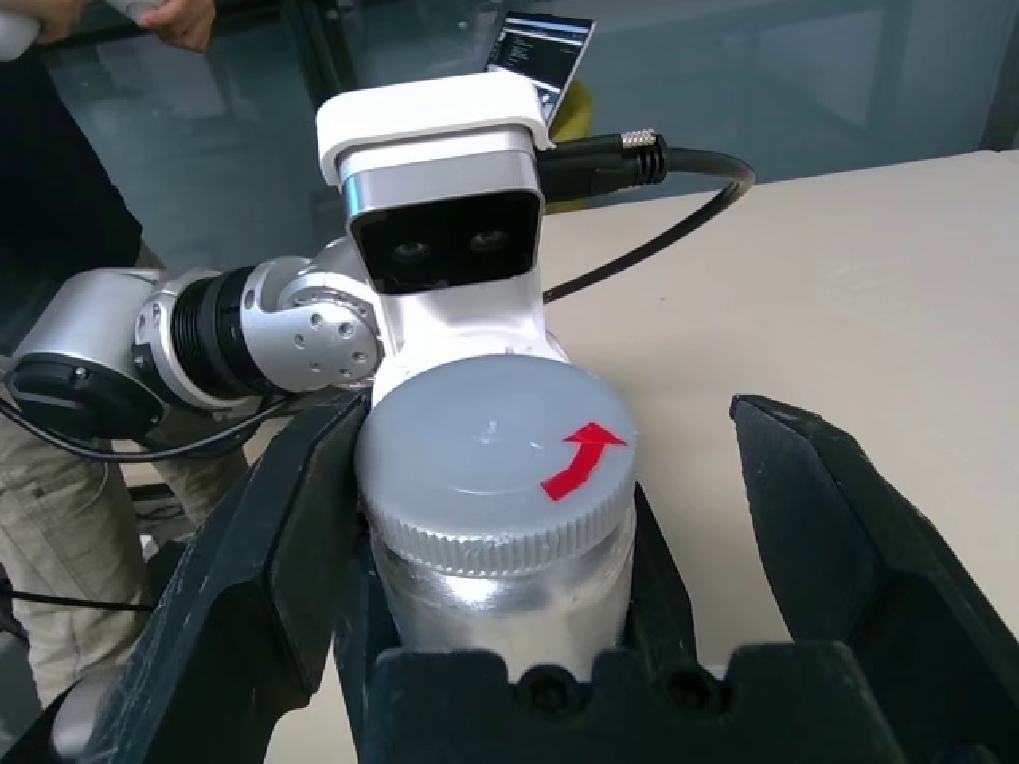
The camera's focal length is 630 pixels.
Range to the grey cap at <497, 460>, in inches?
4.3in
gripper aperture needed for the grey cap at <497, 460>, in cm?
4.9cm
